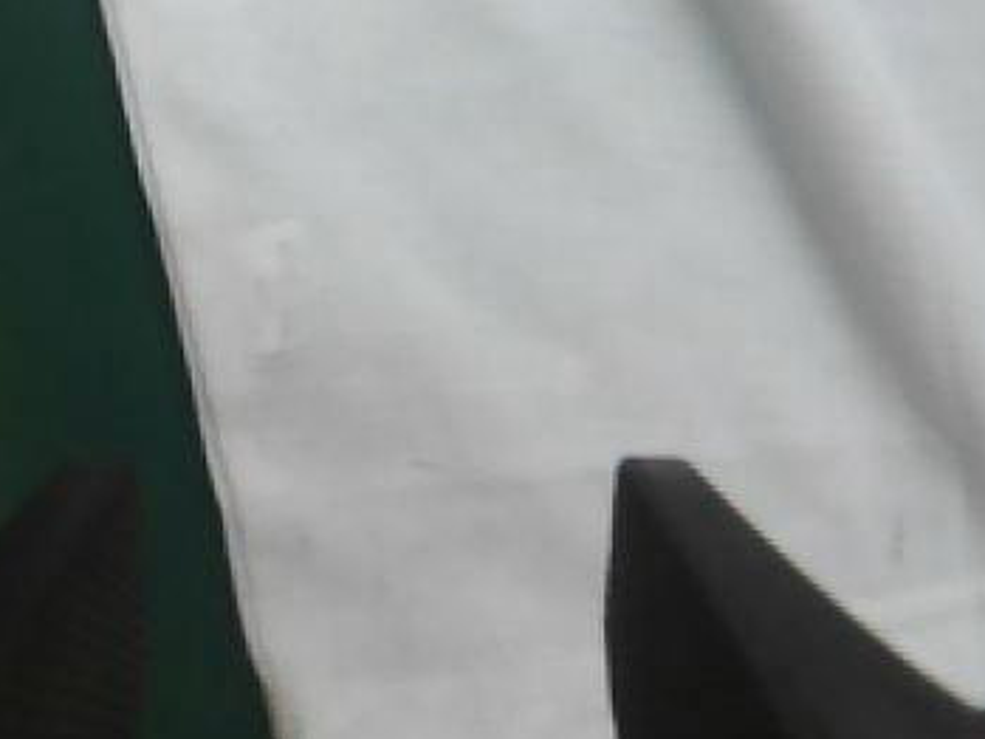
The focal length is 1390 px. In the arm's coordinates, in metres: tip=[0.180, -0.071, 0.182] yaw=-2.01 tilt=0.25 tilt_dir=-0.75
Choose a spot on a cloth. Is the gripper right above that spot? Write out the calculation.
Cloth: at (701, 21)
Where the gripper would land: (328, 304)
Offset right in the image ≈ 0.063 m
Offset up in the image ≈ 0.044 m
Image right, in the arm's axes = (cos(yaw), sin(yaw)) = (cos(-2.01), sin(-2.01)) = (-0.425, -0.905)
Image up, in the arm's axes = (-sin(yaw), cos(yaw)) = (0.905, -0.425)
Move = offset right * image right + offset up * image up = 0.063 * (-0.425, -0.905) + 0.044 * (0.905, -0.425) = (0.013, -0.076) m
Goal = tip + move = (0.180, -0.071) + (0.013, -0.076) = (0.193, -0.147) m
Distance to move = sqrt(0.013^2 + (-0.076)^2) = 0.077 m
Lined up (within 0.02 m)? 0.077 >= 0.02, so no
